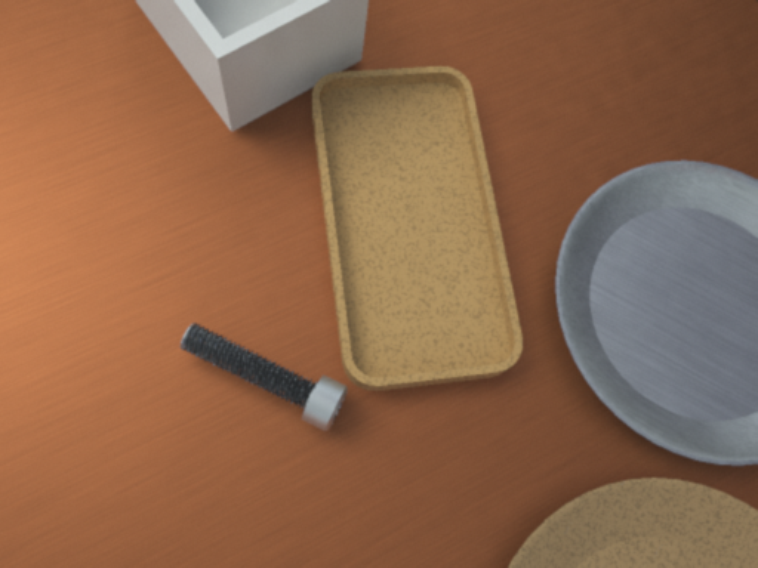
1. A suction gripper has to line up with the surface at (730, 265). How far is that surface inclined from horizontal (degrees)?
0
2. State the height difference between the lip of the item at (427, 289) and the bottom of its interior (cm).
0.8
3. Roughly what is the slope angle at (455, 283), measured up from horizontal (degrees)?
0
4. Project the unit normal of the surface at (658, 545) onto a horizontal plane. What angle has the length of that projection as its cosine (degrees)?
89
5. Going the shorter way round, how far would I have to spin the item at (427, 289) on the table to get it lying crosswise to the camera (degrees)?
82
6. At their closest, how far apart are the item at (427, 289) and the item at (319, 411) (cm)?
0.4
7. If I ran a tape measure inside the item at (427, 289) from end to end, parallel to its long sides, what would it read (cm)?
13.4
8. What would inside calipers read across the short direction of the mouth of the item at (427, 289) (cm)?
6.5
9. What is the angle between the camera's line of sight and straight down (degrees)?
19
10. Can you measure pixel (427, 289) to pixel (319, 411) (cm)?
7.0
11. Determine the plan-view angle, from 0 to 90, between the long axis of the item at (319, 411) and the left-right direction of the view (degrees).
25
